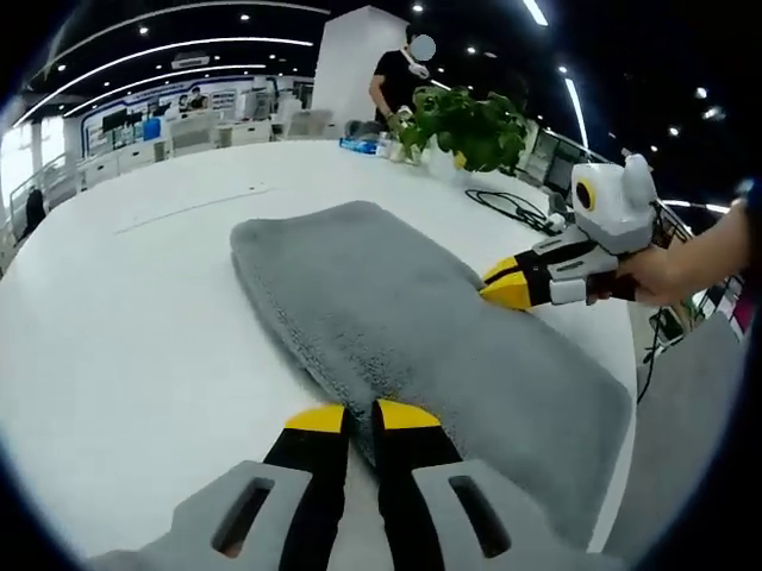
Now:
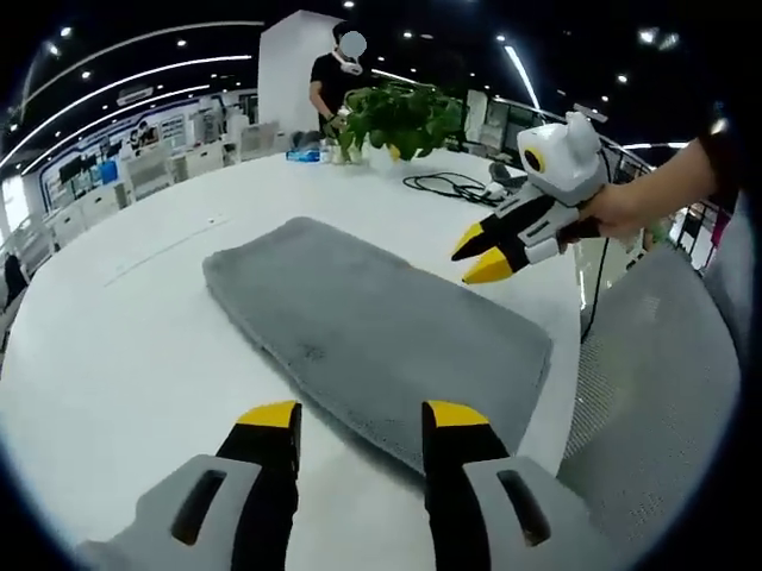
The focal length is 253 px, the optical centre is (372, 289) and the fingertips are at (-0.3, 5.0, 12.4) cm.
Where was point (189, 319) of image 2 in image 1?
[205, 286]
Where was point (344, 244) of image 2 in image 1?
[408, 237]
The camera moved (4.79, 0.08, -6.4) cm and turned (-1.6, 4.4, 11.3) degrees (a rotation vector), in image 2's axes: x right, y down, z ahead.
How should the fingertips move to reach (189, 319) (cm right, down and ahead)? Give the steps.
Same point in image 1: (205, 286)
Lens distortion: too large to triangulate
Estimated depth ≈ 21.3 cm
Right of the camera ≈ -19.2 cm
Down from the camera ≈ 3.2 cm
Offset = (right, down, depth) - fingertips = (-19.2, 3.2, 21.3) - (-0.3, 5.0, 12.4) = (-18.9, -1.8, 8.9) cm
Between the fingers? no
